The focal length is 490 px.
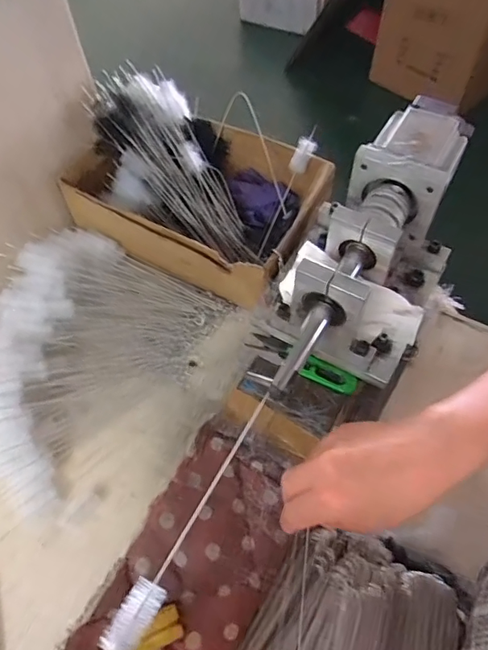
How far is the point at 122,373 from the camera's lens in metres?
0.527

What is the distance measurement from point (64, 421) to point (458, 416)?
0.364m

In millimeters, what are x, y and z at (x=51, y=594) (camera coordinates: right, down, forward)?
(-170, 239, 436)

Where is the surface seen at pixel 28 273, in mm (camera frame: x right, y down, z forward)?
(-236, -56, 540)

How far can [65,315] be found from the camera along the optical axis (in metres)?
0.537

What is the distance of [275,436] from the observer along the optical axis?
0.450 metres

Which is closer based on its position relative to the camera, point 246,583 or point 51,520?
point 246,583

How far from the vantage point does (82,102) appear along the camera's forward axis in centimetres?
58.0

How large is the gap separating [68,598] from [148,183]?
17.49 inches

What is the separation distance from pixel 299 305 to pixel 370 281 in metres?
0.077

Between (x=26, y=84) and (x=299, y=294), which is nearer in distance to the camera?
(x=299, y=294)

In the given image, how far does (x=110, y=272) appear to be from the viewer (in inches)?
22.77

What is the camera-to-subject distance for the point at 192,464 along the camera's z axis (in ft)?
1.395

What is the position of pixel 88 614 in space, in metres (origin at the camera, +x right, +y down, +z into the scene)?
(-0.118, 0.221, 0.376)

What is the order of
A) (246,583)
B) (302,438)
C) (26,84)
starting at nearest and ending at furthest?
1. (246,583)
2. (302,438)
3. (26,84)

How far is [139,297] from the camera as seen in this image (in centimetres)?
56.8

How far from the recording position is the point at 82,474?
0.481 m

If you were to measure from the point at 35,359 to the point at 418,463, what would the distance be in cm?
37.4

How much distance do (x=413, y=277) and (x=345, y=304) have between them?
0.482ft

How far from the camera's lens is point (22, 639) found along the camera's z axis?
0.416 meters

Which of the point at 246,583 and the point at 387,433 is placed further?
the point at 246,583

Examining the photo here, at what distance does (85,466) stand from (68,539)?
6.7cm

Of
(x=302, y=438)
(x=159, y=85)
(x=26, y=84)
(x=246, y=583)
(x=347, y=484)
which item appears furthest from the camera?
(x=159, y=85)
